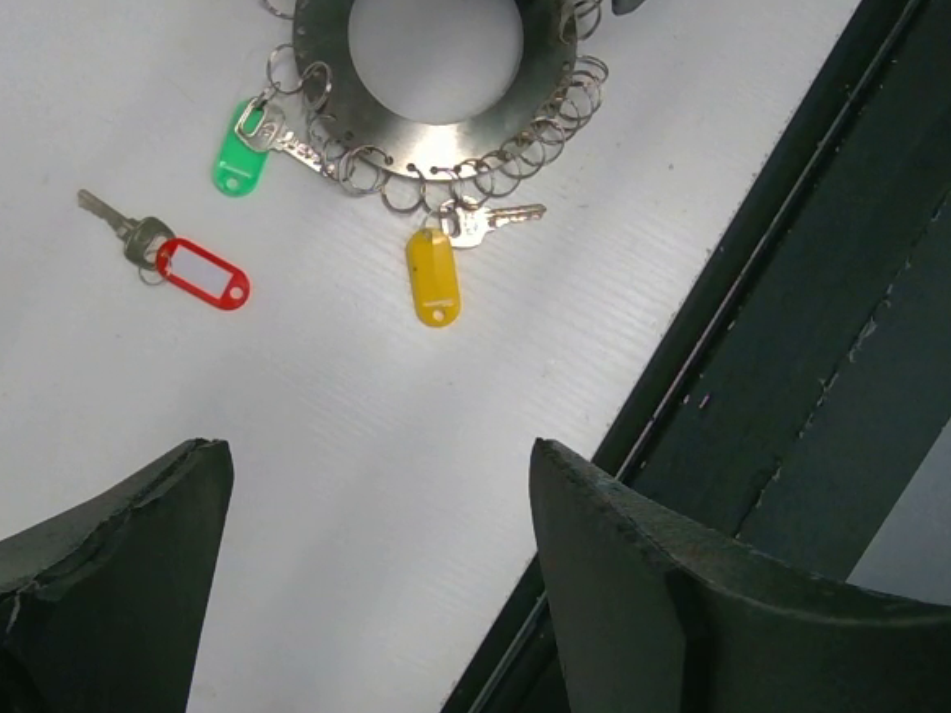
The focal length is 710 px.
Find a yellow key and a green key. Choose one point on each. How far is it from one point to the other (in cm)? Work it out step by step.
Yellow key: at (428, 247), depth ≈ 34.8 cm
Green key: at (242, 162), depth ≈ 34.8 cm
Gap in the image plane ≈ 10.0 cm
Depth gap = 34.8 - 34.8 = 0.0 cm
Total distance = √(gap in the image plane² + depth gap²) = √(10.0² + 0.0²) = 10.0 cm
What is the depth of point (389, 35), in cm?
34.7
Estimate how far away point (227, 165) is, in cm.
34.8
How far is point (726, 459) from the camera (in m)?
0.366
